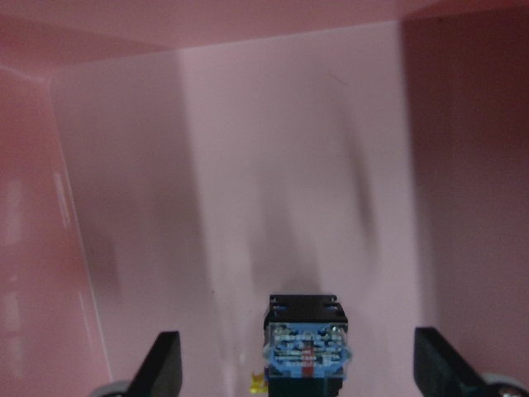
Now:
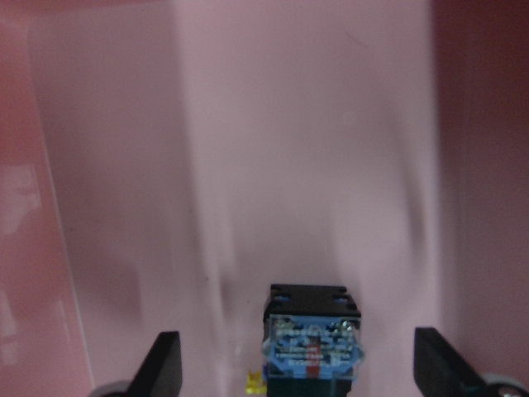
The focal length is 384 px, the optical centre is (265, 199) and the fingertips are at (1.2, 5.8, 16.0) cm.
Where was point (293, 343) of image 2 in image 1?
[290, 347]
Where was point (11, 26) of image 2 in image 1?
[35, 78]
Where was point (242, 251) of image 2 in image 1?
[243, 267]
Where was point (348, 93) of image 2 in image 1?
[332, 125]
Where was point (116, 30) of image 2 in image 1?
[128, 76]
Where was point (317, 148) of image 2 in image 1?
[306, 173]
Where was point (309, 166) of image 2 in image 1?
[299, 190]
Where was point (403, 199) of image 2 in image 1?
[383, 215]
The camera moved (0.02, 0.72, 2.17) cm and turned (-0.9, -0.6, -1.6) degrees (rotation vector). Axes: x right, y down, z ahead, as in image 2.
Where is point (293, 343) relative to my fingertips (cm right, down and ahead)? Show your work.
In image 1: (290, 347)
Lens distortion: small
Without the rotation = (290, 347) rotated by (0.9, 0.6, 1.6) degrees = (290, 341)
Shift in x = 290 − 293 = -3 px, too small to triangulate
Depth by eye ≈ 13.7 cm
Right of the camera = (x − centre x) × depth ÷ focal length = (293 − 265) × 13.7 ÷ 384 = 1.0 cm
Down from the camera = (y − centre y) × depth ÷ focal length = (343 − 199) × 13.7 ÷ 384 = 5.1 cm
From the fingertips = (right, down, depth) − fingertips = (1.0, 5.1, 13.7) − (1.2, 5.8, 16.0) = (-0.2, -0.7, -2.3) cm
Between the fingers? yes
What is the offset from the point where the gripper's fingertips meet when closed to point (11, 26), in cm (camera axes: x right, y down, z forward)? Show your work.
In image 1: (35, 78)
Lens distortion: small
Without the rotation = (35, 78) rotated by (0.9, 0.6, 1.6) degrees = (43, 66)
Shift in y = 66 − 26 = 40 px
Pixels from centre = 66 − 199 = -133 px
Depth = (focal length × move down − pixels from centre × move ahead) ÷ shift = (384 × 0.72 − (-133) × 2.17) ÷ 40 = (276.48 − (-288.61)) ÷ 40 = 565.09 ÷ 40 = 14.1 cm
Right of the camera = (x − centre x) × depth ÷ focal length = (11 − 265) × 14.1 ÷ 384 = -9.3 cm
Down from the camera = (y − centre y) × depth ÷ focal length = (26 − 199) × 14.1 ÷ 384 = -6.4 cm
From the fingertips = (right, down, depth) − fingertips = (-9.3, -6.4, 14.1) − (1.2, 5.8, 16.0) = (-10.5, -12.2, -1.9) cm
Between the fingers? no
